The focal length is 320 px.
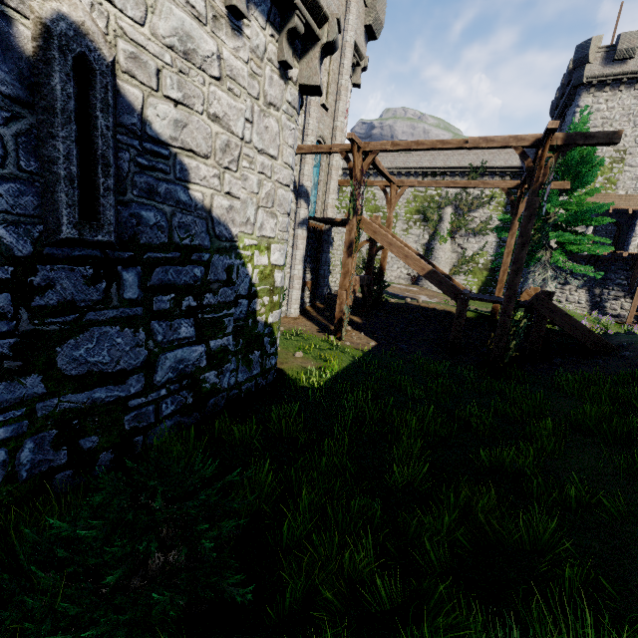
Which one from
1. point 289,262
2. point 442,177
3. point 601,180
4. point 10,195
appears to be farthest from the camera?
point 442,177

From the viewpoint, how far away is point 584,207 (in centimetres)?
1627

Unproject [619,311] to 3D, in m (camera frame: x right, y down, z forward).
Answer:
(26.68, -0.66, 28.31)

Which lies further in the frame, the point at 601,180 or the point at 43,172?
the point at 601,180

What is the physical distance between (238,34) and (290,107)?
1816mm

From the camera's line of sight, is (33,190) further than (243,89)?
No

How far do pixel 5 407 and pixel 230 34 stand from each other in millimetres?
6311

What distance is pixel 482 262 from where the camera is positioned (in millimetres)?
35750

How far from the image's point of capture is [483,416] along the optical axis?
7.36m

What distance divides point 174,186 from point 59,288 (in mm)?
2192

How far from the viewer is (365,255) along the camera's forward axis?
41.6 m

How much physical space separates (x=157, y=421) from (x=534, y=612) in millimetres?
5473

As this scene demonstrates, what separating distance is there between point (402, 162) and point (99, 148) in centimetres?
3960

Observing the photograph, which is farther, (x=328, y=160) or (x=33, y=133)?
(x=328, y=160)

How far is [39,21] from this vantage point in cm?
317

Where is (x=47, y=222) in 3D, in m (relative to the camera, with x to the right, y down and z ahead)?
(-3.02, -1.07, 3.55)

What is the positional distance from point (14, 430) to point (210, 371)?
3.06m

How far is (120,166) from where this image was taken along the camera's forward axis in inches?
163

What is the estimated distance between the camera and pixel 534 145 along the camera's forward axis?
9984mm

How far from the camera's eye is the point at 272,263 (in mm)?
7621

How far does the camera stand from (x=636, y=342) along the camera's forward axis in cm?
1127

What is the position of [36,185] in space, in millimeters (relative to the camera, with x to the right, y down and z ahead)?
(-3038, -1431, 3430)

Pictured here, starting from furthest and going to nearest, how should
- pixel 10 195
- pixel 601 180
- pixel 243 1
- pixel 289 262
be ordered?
pixel 601 180, pixel 289 262, pixel 243 1, pixel 10 195
